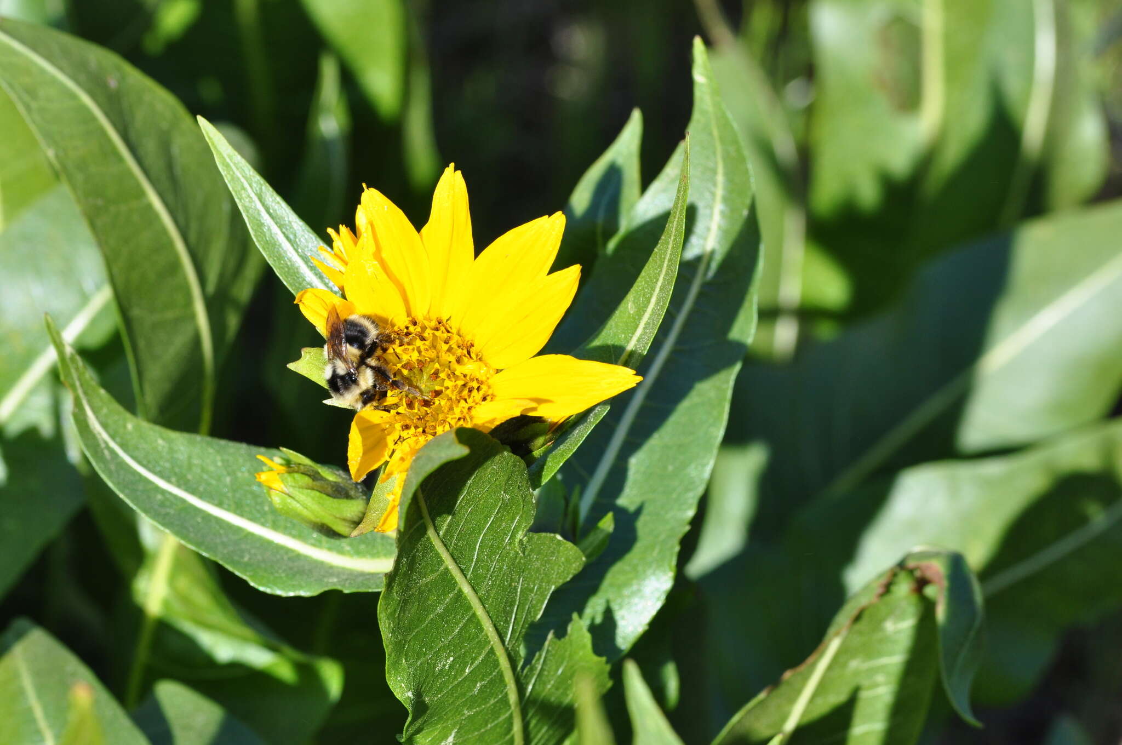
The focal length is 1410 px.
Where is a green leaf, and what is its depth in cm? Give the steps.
Position in the image: (671, 386)
Endpoints: (608, 655), (698, 40)
Size in pixels = √((698 − 608)² + (655 − 40)²) = 622 px
Real size ≈ 11.1 cm
Depth = focal length × real size / size in pixels = 1410 × 11.1 / 622 = 25.2 cm
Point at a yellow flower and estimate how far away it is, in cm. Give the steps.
Position in the image: (454, 328)
Endpoints: (357, 210), (549, 419)
Size in pixels = √((549 − 357)² + (419 − 210)²) = 284 px
Real size ≈ 4.4 cm
Depth = focal length × real size / size in pixels = 1410 × 4.4 / 284 = 21.8 cm
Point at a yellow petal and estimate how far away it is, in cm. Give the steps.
Position in the image: (449, 244)
Endpoints: (447, 317), (451, 165)
Size in pixels = √((451 − 447)² + (317 − 165)²) = 152 px
Real size ≈ 2.3 cm
Depth = focal length × real size / size in pixels = 1410 × 2.3 / 152 = 21.3 cm
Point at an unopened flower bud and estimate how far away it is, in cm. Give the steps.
Position in the image: (313, 494)
Endpoints: (257, 457), (361, 520)
Size in pixels = √((361 − 257)² + (520 − 457)²) = 122 px
Real size ≈ 1.8 cm
Depth = focal length × real size / size in pixels = 1410 × 1.8 / 122 = 20.8 cm
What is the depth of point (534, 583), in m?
0.221
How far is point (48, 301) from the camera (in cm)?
29.7
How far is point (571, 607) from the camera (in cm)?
25.0
